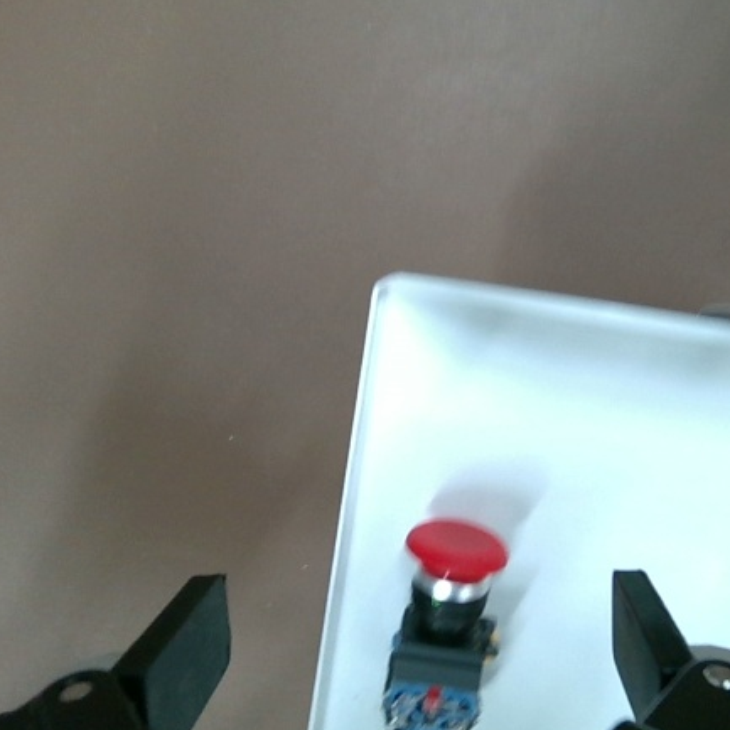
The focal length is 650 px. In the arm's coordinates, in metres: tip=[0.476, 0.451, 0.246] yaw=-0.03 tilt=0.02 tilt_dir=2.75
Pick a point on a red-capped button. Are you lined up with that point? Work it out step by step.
Red-capped button: pixel (456, 550)
Where the gripper would land: (438, 470)
Gap right in the picture ≈ 0.008 m
Gap up in the picture ≈ -0.023 m
Picture right, in the arm's axes = (cos(yaw), sin(yaw)) = (cos(-0.03), sin(-0.03)) = (1.000, -0.030)
Picture up, in the arm's axes = (-sin(yaw), cos(yaw)) = (0.030, 1.000)
Move = gap right × picture right + gap up × picture up = 0.008 × (1.000, -0.030) + (-0.023) × (0.030, 1.000) = (0.007, -0.023) m
New position = tip + move = (0.476, 0.451) + (0.007, -0.023) = (0.483, 0.428) m
Distance to move = √(0.007² + (-0.023)²) = 0.024 m
Lined up (within 0.02 m)? 0.024 ≥ 0.02, so no
